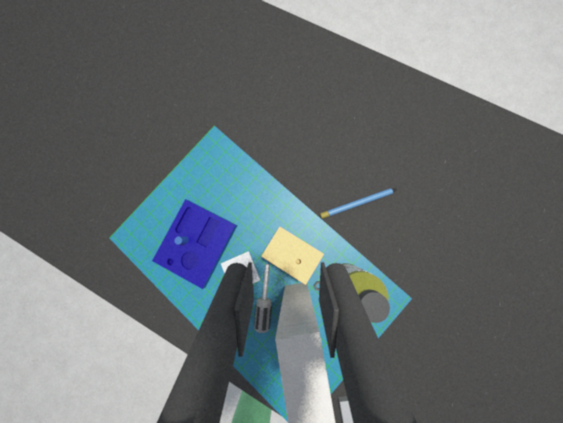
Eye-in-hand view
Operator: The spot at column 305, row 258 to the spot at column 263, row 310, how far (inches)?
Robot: 4
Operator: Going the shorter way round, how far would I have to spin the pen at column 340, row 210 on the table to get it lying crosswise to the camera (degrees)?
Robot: 19
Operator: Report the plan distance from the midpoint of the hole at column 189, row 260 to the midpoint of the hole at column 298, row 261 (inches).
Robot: 7
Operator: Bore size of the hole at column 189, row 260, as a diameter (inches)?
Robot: 1
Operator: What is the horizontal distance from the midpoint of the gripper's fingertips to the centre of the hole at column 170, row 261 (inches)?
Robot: 8
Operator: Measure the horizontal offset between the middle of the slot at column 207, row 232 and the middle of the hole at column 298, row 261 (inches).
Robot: 6
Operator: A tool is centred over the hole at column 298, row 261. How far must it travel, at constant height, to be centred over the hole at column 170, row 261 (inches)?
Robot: 8
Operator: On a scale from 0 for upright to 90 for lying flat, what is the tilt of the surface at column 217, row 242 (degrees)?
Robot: 90
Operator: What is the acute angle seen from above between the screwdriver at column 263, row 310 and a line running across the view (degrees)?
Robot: 85
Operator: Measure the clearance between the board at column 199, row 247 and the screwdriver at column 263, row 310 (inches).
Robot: 3
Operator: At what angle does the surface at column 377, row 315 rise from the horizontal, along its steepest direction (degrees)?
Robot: 0
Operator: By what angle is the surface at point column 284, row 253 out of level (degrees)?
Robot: 0
